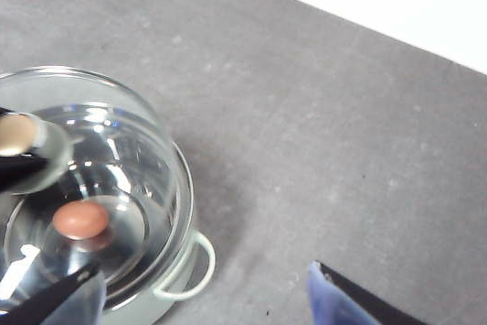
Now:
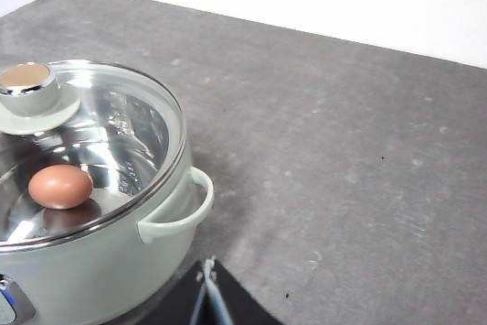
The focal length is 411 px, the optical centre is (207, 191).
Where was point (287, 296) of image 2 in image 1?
[267, 313]
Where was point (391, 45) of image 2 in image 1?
[394, 33]
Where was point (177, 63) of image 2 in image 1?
[179, 41]
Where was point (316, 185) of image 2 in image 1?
[302, 203]
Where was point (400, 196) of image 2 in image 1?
[372, 219]
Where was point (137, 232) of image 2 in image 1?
[152, 294]
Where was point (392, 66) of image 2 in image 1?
[390, 61]
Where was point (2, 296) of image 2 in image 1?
out of view
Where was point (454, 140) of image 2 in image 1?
[431, 160]
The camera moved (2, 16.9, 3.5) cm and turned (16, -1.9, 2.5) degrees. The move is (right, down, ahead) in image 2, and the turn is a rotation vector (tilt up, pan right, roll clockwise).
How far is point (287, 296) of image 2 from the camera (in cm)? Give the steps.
Match in image 1: (267, 313)
Lens distortion: small
With the camera's turn undone = (267, 313) rotated by (-16, 1.9, -2.5) degrees = (299, 451)
Parallax in y = 451 − 296 = 155 px
Pixels from centre = 451 − 191 = 260 px
Depth = (focal length × move down − pixels from centre × move ahead) ÷ parallax = (411 × 16.9 − 260 × 3.5) ÷ 155 = (6945.9 − 910) ÷ 155 = 6035.9 ÷ 155 = 38.9 cm
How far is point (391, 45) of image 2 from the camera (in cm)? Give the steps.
Match in image 1: (394, 33)
Lens distortion: small
With the camera's turn undone = (394, 33) rotated by (-16, 1.9, -2.5) degrees = (393, 146)
Parallax in y = 146 − 45 = 101 px
Pixels from centre = 146 − 191 = -45 px
Depth = (focal length × move down − pixels from centre × move ahead) ÷ parallax = (411 × 16.9 − (-45) × 3.5) ÷ 101 = (6945.9 − (-157.5)) ÷ 101 = 7103.4 ÷ 101 = 70.3 cm
